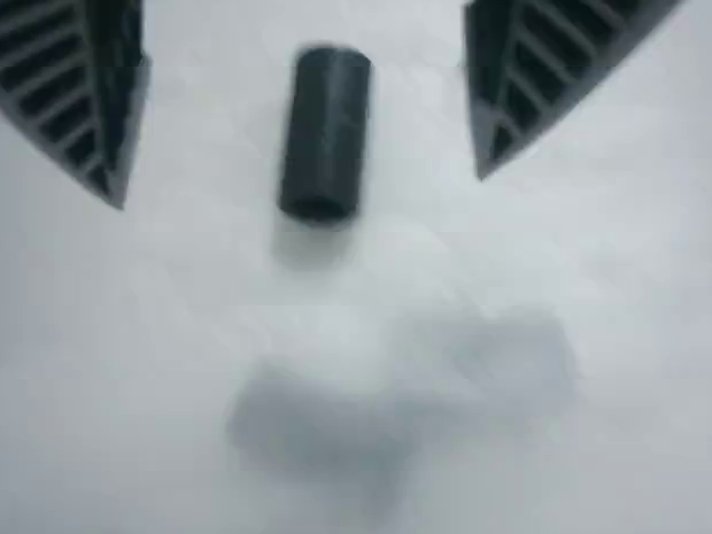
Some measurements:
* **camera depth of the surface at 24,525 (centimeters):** 31.4
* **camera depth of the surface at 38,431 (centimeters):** 28.6
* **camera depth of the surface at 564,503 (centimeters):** 24.7
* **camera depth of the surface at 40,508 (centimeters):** 30.6
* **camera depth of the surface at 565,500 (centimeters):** 24.7
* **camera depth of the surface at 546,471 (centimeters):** 24.6
